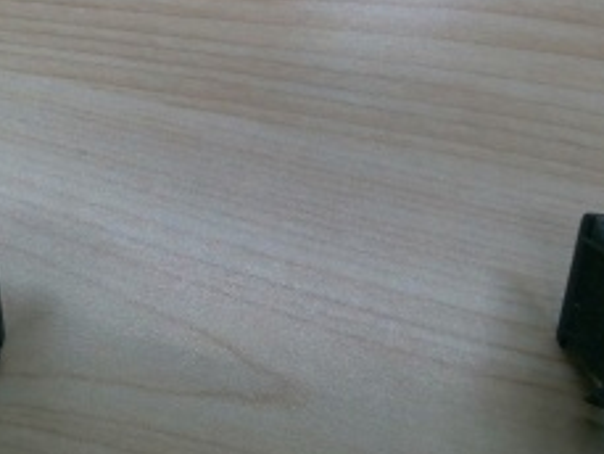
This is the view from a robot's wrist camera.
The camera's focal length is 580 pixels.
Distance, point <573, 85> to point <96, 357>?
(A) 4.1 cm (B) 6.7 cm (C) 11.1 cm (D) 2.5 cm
C

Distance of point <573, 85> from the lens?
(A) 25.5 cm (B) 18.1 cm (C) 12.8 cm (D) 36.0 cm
C

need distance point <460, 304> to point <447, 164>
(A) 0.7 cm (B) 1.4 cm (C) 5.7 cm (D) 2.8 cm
D

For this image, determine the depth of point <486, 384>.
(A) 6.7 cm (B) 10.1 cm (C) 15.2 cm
B

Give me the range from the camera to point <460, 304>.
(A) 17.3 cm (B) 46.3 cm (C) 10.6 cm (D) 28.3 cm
C

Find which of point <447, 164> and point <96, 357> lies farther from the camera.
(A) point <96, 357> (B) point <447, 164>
B

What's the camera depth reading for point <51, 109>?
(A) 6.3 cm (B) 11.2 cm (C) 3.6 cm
B

